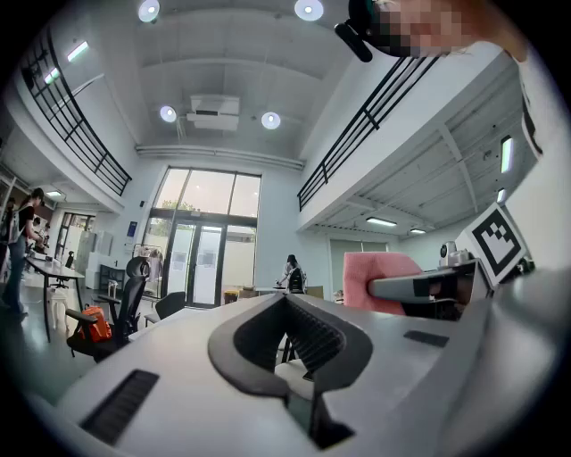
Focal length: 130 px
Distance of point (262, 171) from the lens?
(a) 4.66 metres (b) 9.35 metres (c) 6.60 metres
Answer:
a
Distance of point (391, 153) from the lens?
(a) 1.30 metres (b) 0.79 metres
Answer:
a
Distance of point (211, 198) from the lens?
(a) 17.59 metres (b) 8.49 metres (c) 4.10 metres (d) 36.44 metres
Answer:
c
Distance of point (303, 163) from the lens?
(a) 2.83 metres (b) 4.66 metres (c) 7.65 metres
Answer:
b
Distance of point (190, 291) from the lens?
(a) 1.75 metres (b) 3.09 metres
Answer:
b
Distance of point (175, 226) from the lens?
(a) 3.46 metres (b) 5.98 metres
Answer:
a
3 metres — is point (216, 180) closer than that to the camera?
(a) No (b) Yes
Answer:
a
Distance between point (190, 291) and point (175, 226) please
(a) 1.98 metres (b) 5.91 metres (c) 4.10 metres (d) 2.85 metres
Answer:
a
